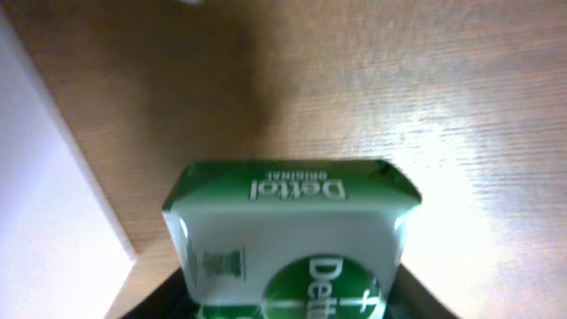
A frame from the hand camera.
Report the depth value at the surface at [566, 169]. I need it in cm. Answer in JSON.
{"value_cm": 14.1}
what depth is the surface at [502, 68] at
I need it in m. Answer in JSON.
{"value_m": 0.117}
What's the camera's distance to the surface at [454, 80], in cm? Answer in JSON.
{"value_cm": 11.9}
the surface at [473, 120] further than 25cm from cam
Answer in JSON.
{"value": false}
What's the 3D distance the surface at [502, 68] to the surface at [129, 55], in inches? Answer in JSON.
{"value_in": 6.0}
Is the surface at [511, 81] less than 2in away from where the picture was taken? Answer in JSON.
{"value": false}
